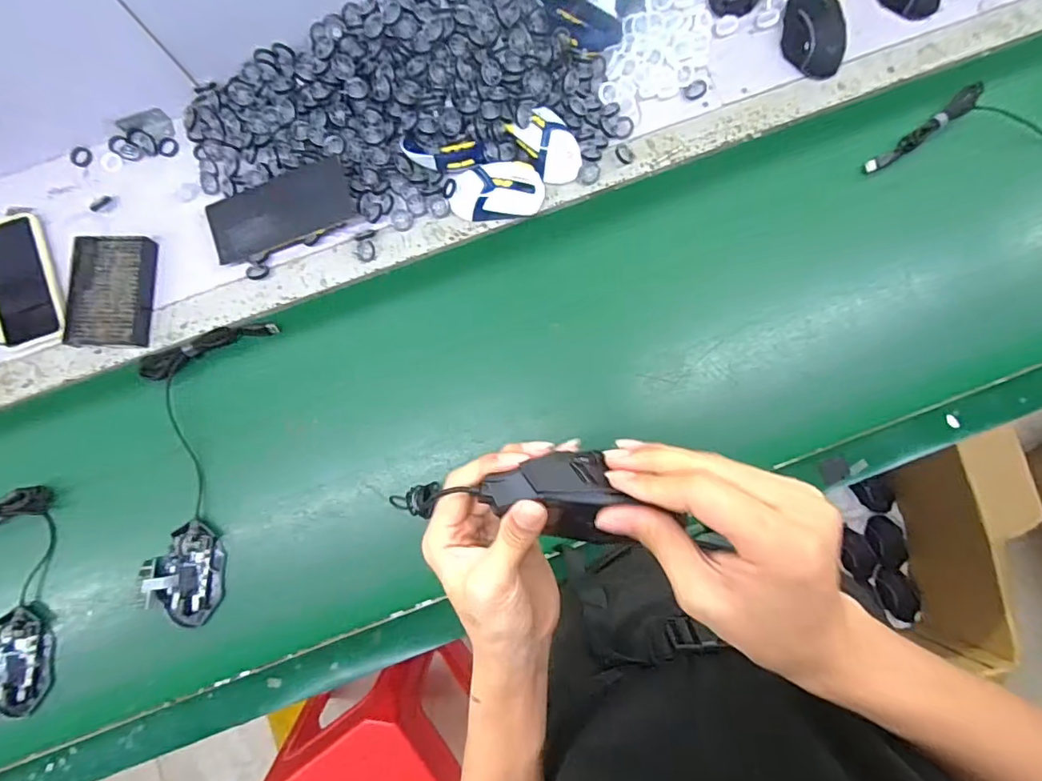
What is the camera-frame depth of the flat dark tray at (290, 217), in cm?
61.0
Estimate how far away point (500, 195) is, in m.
0.596
